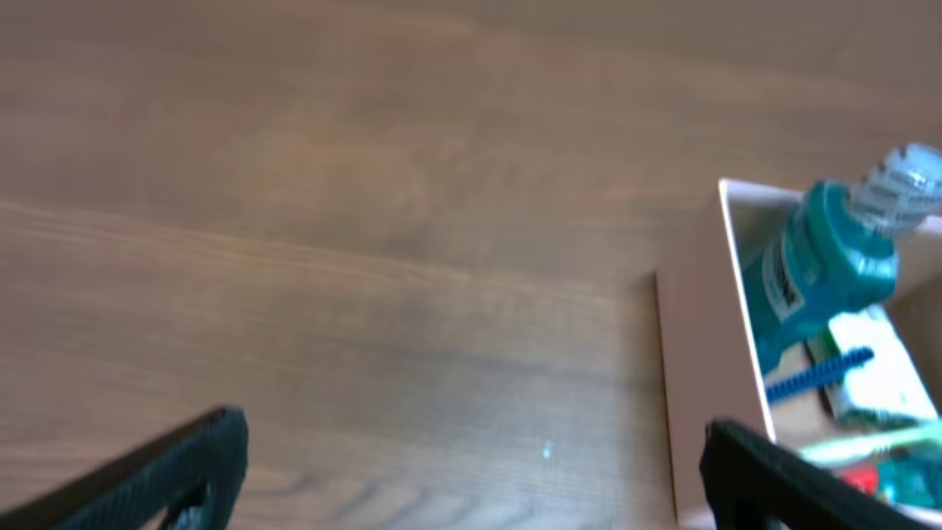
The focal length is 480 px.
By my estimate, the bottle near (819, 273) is 251 millimetres from the camera.
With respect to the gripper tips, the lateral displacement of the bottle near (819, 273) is 184 millimetres right.
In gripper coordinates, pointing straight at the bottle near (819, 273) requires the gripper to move down.
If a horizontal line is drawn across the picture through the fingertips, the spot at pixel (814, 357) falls above it.
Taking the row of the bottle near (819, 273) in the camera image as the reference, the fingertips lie below it.
